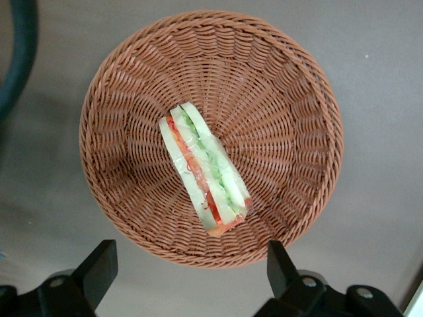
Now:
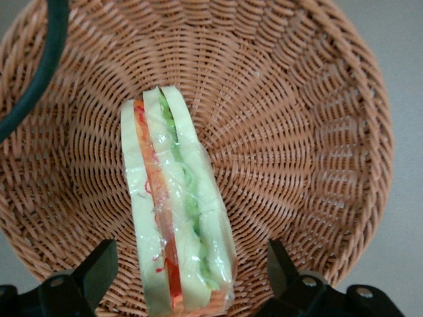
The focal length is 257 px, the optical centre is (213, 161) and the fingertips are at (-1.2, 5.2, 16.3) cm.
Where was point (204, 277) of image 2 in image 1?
[230, 206]
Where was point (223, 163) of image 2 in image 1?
[232, 144]
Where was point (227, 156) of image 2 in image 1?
[234, 139]
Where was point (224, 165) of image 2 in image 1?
[233, 145]
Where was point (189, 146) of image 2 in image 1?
[207, 138]
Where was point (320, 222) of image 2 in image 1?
[307, 168]
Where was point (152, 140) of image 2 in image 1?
[184, 140]
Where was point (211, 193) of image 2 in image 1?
[225, 162]
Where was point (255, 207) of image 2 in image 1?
[261, 168]
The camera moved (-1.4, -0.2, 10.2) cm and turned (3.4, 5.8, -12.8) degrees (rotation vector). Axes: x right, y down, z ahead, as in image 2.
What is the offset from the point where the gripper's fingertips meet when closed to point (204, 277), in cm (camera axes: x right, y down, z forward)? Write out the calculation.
In image 1: (230, 206)
Lens distortion: small
Corrected for the turn = (230, 206) rotated by (-3.4, -5.8, 12.8) degrees = (192, 222)
Shift in y = 222 − 277 = -55 px
Pixels from centre = 222 − 161 = 61 px
Depth = (focal length × move down − pixels from centre × move ahead) / shift = (257 × (-0.2) − 61 × 10.2) / (-55) = (-51.4 − 622.2) / (-55) = -673.6 / (-55) = 12.2 cm
Right of the camera = (x − centre x) × depth / focal length = (204 − 213) × 12.2 / 257 = -0.4 cm
Down from the camera = (y − centre y) × depth / focal length = (277 − 161) × 12.2 / 257 = 5.5 cm
From the fingertips = (right, down, depth) − fingertips = (-0.4, 5.5, 12.2) − (-1.2, 5.2, 16.3) = (0.8, 0.3, -4.1) cm
Would the fingertips close on that exact spot? maybe
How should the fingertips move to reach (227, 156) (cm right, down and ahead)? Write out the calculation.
In image 1: (234, 139)
Lens distortion: small
Corrected for the turn = (234, 139) rotated by (-3.4, -5.8, 12.8) degrees = (211, 157)
Shift in x = 211 − 227 = -16 px
Pixels from centre = 211 − 213 = -2 px
Depth = (focal length × move right − pixels from centre × move ahead) / shift = (257 × (-1.4) − (-2) × 10.2) / (-16) = (-359.8 − (-20.4)) / (-16) = -339.4 / (-16) = 21.2 cm
Right of the camera = (x − centre x) × depth / focal length = (227 − 213) × 21.2 / 257 = 1.2 cm
Down from the camera = (y − centre y) × depth / focal length = (156 − 161) × 21.2 / 257 = -0.4 cm
From the fingertips = (right, down, depth) − fingertips = (1.2, -0.4, 21.2) − (-1.2, 5.2, 16.3) = (2.4, -5.6, 4.9) cm
Would the fingertips close on that exact spot? no
